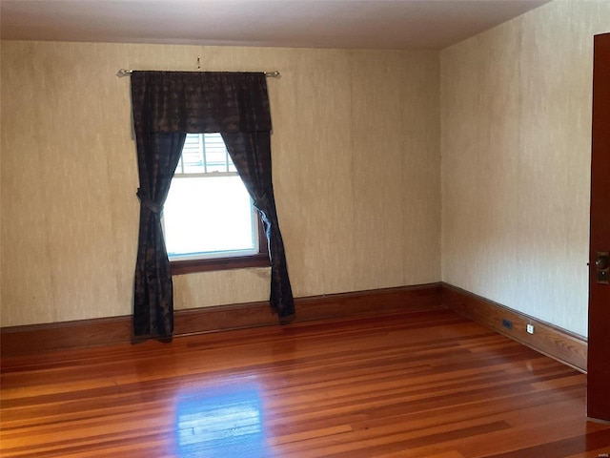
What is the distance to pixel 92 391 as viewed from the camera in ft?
12.0

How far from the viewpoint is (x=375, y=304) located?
5285mm

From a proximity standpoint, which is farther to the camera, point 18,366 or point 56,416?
point 18,366

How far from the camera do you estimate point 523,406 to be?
3240 millimetres

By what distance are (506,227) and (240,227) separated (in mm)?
2318

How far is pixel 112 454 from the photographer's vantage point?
2.84 m

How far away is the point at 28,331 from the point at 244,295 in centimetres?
182

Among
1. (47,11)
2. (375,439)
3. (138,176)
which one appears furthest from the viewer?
(138,176)

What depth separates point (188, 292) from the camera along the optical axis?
4816 millimetres

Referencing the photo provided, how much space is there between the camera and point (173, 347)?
177 inches

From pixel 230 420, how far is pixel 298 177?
243 centimetres

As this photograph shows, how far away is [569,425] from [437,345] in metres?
1.41

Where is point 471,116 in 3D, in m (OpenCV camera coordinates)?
(1.49, -1.00, 4.82)

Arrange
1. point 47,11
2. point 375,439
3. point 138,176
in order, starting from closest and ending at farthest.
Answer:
point 375,439
point 47,11
point 138,176

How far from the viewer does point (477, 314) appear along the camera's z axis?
4883 mm

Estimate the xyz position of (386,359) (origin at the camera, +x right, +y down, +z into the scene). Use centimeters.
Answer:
(62, 99, 409)

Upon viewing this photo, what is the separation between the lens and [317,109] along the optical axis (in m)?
4.96

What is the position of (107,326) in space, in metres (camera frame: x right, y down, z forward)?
(-1.70, 0.84, 4.61)

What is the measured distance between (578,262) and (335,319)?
2.24 meters

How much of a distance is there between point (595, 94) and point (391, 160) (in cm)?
246

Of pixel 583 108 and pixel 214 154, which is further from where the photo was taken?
pixel 214 154

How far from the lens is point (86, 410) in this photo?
3.37m

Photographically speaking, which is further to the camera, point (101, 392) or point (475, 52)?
point (475, 52)
